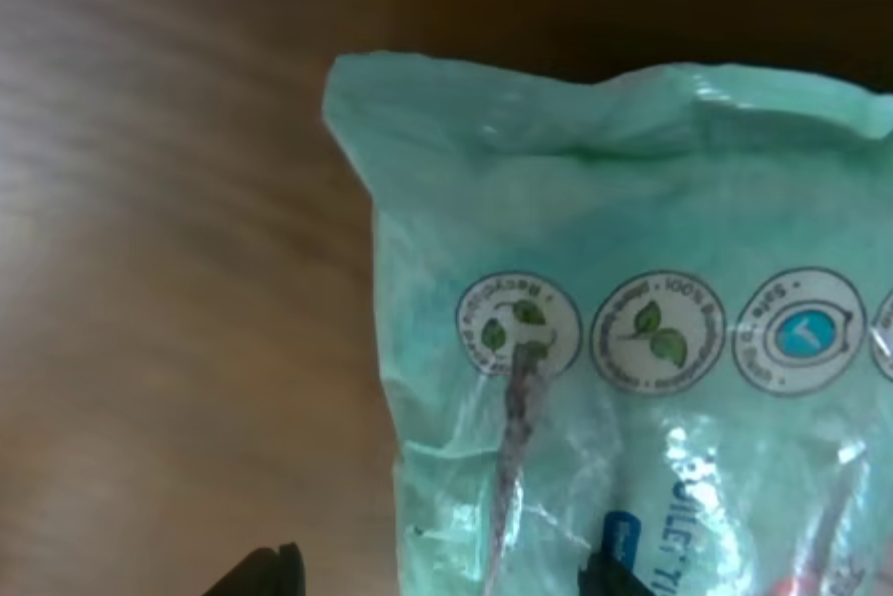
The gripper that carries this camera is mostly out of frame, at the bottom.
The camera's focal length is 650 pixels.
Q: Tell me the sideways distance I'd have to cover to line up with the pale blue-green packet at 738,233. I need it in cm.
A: Right 3.7 centimeters
